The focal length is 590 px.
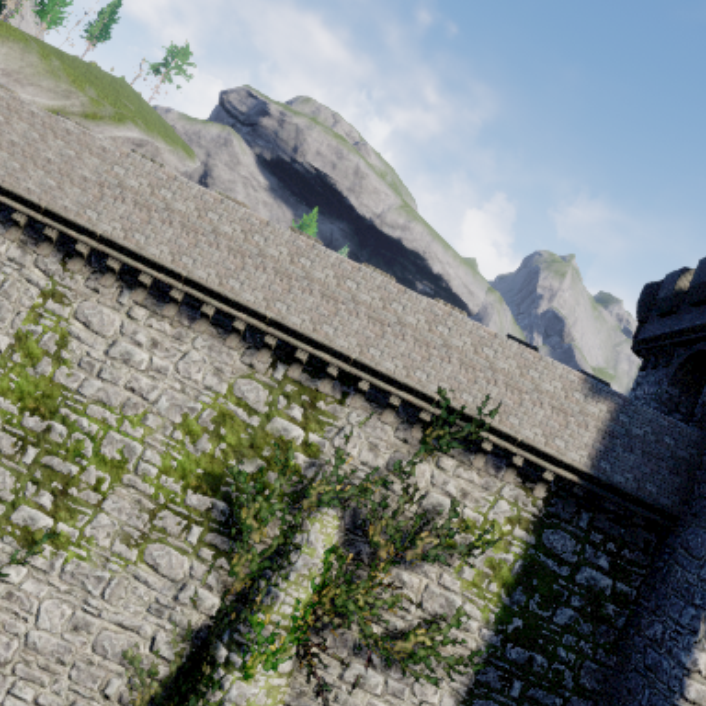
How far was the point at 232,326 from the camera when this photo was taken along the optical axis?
17.6m

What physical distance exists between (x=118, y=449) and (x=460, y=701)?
11.8m

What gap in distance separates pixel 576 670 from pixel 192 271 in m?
15.8

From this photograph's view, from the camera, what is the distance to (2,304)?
1828cm

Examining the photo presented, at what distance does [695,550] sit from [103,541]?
16069 mm

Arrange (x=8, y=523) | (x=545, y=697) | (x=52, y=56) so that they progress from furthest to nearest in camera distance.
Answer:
(x=52, y=56) > (x=8, y=523) > (x=545, y=697)

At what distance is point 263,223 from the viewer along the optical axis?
17.7 metres

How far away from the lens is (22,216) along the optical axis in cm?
1809

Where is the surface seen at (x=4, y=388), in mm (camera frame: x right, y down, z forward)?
(-9527, 900, 18084)

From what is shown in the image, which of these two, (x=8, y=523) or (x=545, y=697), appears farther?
(x=8, y=523)

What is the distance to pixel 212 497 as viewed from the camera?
57.7 feet

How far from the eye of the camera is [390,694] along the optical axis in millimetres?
16912

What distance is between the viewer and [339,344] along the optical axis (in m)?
17.3

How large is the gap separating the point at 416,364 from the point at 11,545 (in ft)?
39.1

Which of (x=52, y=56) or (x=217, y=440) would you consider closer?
(x=217, y=440)

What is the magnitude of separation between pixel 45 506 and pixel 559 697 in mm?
15247

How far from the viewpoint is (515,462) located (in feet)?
55.4

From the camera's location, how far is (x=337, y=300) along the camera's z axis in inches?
684

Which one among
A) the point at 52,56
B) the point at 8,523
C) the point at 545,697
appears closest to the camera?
the point at 545,697

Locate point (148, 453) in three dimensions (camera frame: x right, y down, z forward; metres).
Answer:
(-5.59, 2.73, 17.76)

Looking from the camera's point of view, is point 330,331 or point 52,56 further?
point 52,56

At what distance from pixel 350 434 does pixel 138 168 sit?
9.95m

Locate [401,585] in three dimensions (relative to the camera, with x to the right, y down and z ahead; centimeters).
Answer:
(150, 652, 1712)
